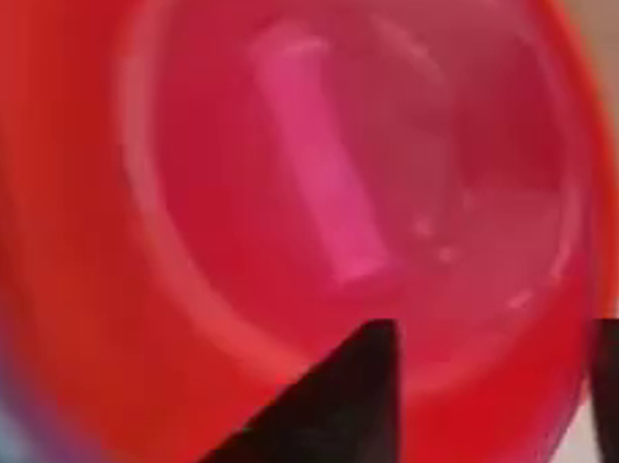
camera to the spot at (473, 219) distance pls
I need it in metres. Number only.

0.147

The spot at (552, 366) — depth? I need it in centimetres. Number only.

13.4

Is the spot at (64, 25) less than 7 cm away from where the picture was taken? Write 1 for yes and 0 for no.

0

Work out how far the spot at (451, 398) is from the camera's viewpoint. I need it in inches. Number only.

5.7

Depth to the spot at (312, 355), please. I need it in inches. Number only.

6.6

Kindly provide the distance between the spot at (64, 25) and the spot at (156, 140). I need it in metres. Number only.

0.026

